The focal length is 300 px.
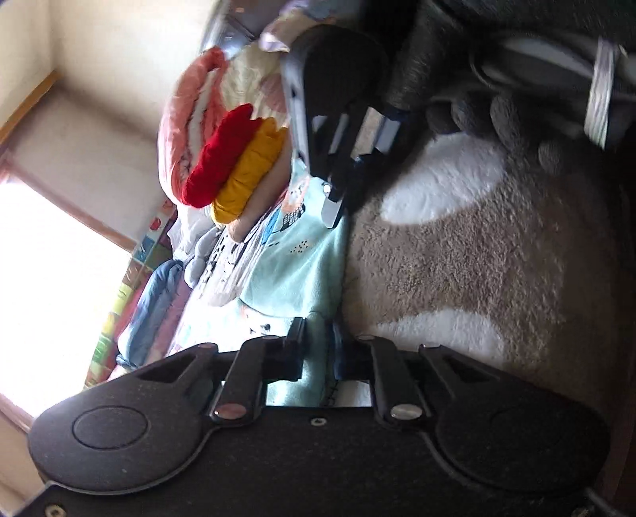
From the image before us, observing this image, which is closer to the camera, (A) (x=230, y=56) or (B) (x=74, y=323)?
(A) (x=230, y=56)

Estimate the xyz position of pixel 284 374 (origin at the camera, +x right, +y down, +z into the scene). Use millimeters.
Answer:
(-13, 41, 97)

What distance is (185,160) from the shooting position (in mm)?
897

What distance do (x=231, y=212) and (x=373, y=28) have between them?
1.434 ft

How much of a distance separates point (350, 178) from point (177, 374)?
15.5 cm

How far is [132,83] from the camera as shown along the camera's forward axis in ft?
4.314

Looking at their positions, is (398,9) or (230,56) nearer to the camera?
(398,9)

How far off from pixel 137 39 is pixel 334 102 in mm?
1678

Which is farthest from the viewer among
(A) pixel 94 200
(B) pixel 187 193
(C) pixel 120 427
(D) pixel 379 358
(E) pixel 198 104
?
(A) pixel 94 200

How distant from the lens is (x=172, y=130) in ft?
2.802

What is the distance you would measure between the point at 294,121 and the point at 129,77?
74.76 inches

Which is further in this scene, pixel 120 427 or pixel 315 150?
pixel 315 150

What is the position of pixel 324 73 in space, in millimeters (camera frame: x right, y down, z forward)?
(2, -82, 115)

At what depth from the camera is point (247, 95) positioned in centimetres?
76.4

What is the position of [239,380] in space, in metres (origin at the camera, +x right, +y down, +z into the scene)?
(-0.021, 0.033, 0.072)

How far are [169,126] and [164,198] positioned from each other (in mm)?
996

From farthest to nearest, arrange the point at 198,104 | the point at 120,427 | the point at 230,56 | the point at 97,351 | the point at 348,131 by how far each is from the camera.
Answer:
the point at 97,351 → the point at 230,56 → the point at 198,104 → the point at 348,131 → the point at 120,427

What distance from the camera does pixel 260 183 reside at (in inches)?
18.76

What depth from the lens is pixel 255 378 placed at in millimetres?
74

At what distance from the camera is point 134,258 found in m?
1.539

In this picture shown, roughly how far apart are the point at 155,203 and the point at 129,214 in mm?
194

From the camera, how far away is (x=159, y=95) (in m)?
1.387

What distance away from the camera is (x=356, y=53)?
0.110m
